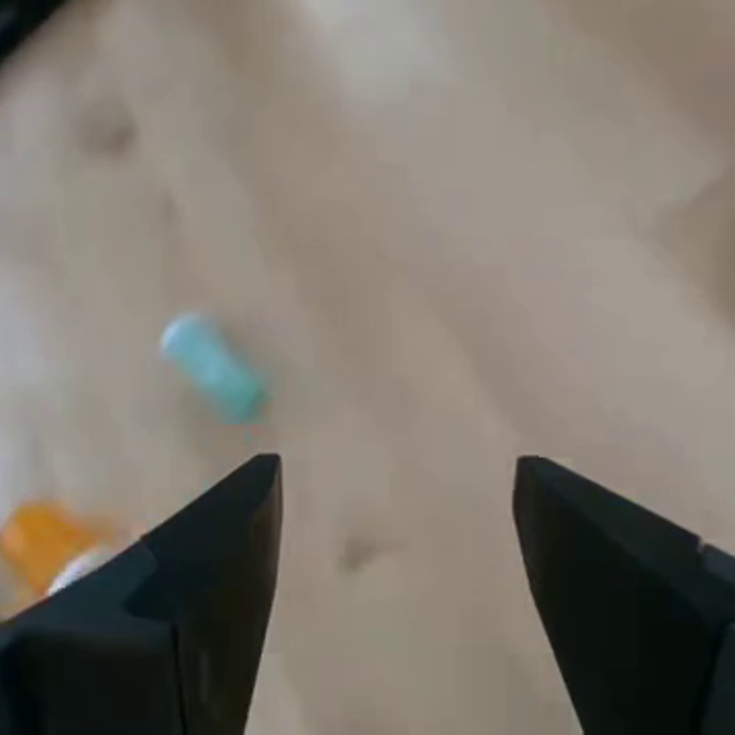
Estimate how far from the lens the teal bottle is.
About 35 cm from the camera.
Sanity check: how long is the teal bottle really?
Around 7 cm long.
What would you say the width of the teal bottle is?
3 cm wide.
